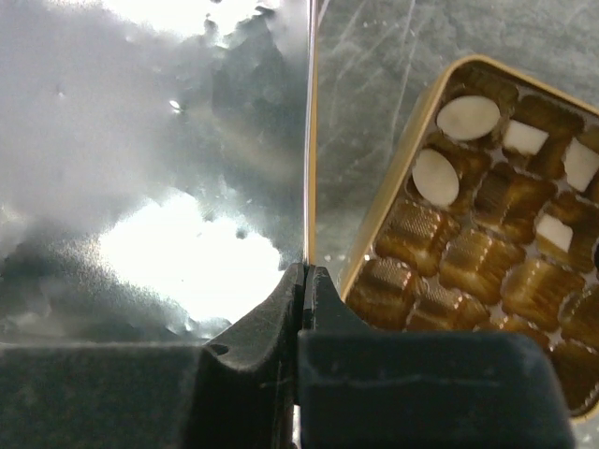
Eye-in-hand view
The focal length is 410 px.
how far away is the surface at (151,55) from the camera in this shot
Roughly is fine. Roughly 15 cm
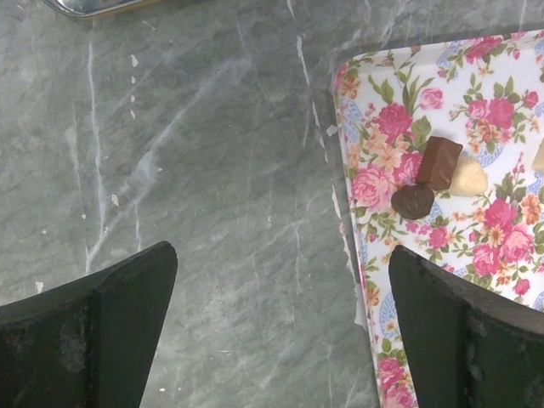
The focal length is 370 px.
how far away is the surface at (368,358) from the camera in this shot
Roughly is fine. Roughly 28 cm
